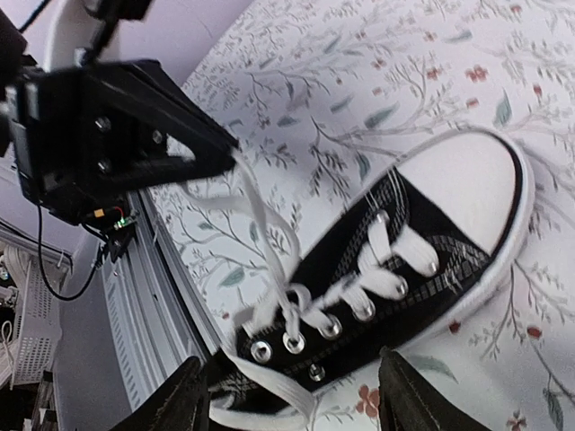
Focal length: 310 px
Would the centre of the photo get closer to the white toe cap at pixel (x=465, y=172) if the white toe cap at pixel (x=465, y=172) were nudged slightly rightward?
No.
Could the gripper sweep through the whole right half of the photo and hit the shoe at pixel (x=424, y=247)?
Yes.
